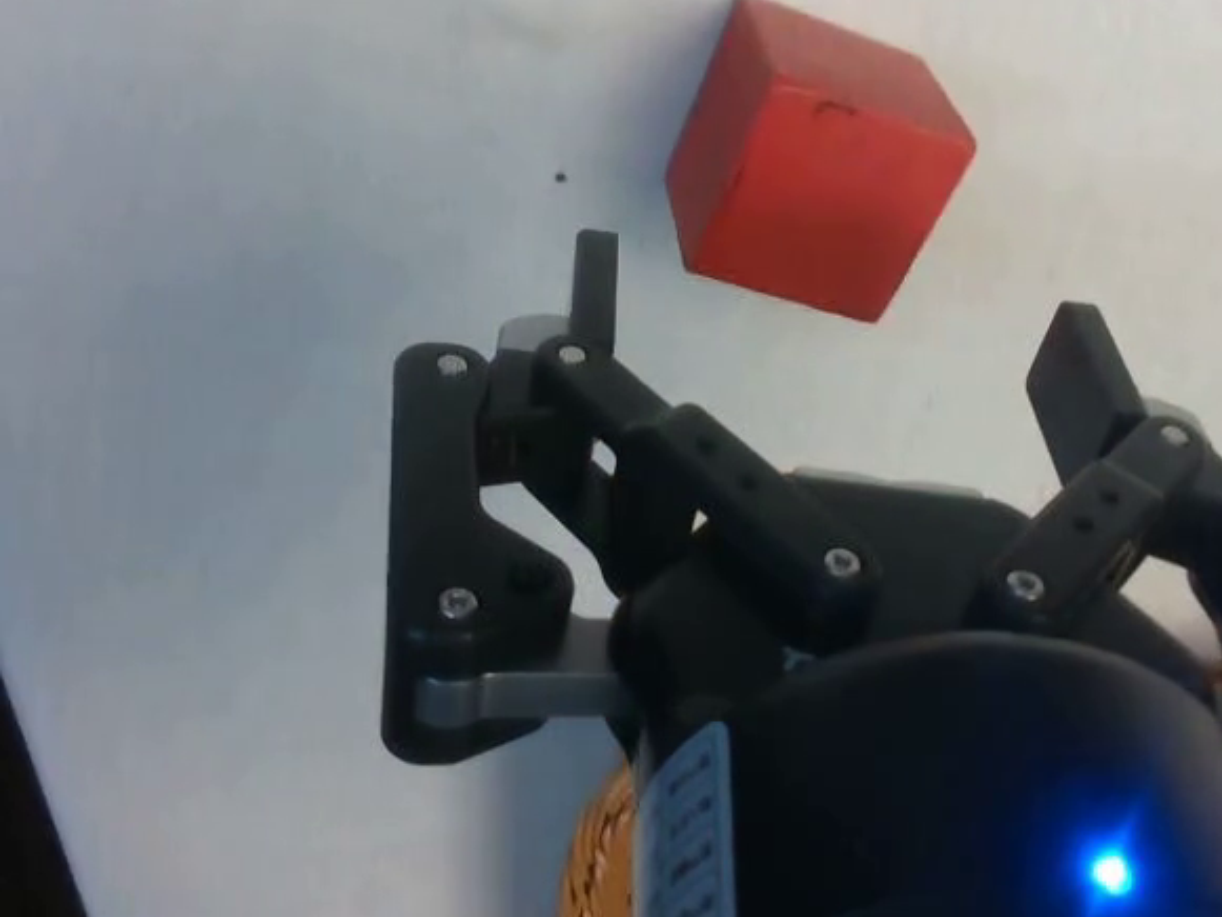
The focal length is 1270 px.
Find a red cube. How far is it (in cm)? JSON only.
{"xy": [825, 148], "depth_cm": 26.8}
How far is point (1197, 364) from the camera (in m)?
0.39
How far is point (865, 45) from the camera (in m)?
0.30
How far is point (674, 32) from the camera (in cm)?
30.5
